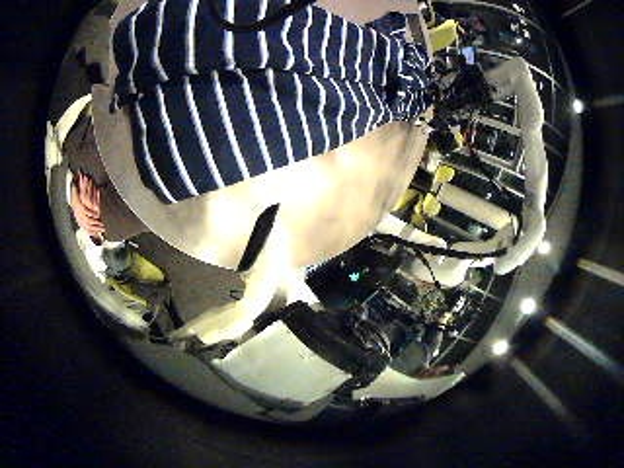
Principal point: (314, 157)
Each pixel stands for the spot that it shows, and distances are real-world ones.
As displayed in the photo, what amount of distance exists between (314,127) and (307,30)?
0.363 ft

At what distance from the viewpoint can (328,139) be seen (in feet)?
0.64

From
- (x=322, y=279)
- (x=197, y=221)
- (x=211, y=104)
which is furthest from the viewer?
(x=322, y=279)

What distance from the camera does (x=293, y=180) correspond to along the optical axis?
0.667ft

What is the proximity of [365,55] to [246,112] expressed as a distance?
0.577 ft

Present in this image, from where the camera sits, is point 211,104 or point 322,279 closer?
point 211,104

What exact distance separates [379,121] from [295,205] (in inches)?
7.74

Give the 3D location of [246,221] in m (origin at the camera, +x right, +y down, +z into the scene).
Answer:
(-0.091, 0.085, 0.178)

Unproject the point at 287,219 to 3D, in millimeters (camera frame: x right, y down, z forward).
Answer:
(-42, 96, 219)

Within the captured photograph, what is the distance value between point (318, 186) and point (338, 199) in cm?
6.8

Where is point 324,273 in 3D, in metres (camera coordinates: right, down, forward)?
(0.039, 0.435, 0.461)

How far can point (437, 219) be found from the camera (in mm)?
3217

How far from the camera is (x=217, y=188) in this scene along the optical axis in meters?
0.13

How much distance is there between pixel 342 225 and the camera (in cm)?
31.7

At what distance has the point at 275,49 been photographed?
0.11 meters

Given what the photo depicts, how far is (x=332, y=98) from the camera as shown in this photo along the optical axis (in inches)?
6.56

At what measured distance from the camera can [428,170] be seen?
8.938ft

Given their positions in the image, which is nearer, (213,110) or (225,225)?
(213,110)

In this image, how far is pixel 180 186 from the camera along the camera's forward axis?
0.334ft

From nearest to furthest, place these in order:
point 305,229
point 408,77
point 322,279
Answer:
1. point 408,77
2. point 305,229
3. point 322,279

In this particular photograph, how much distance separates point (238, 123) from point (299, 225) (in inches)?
7.41

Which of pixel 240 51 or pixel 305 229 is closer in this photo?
pixel 240 51

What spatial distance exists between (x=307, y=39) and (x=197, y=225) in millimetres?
243
